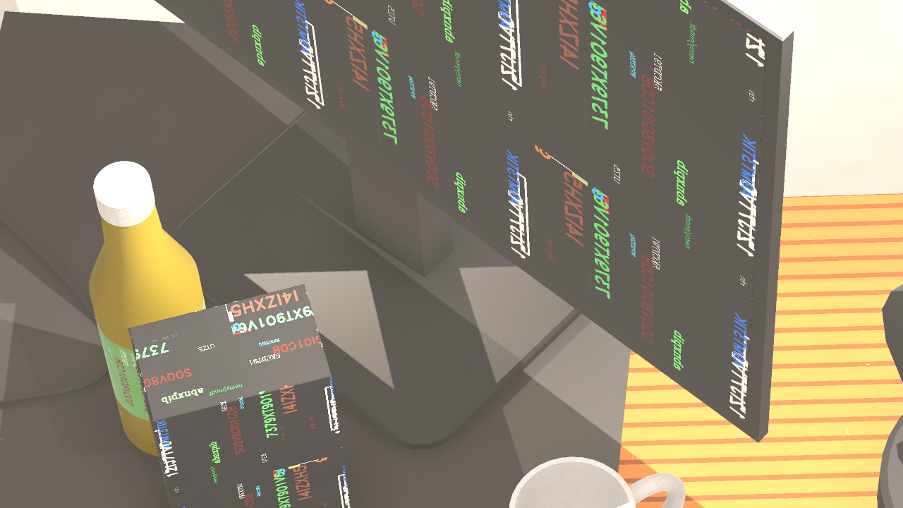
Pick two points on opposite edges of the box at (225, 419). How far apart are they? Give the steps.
Real span ≈ 9.7 cm
Edge pixels: (154, 436), (334, 394)
Apparent span = √((334 − 154)² + (436 − 394)²) = 185 px
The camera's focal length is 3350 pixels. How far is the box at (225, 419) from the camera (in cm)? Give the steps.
Distance = focal length × real span ÷ apparent span = 3350 × 9.7 ÷ 185 = 175.6 cm
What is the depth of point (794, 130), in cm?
239.0
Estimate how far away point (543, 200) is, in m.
1.76
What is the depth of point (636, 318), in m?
1.77
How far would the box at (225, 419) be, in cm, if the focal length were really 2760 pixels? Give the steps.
Distance = focal length × real span ÷ apparent span = 2760 × 9.7 ÷ 185 = 144.7 cm
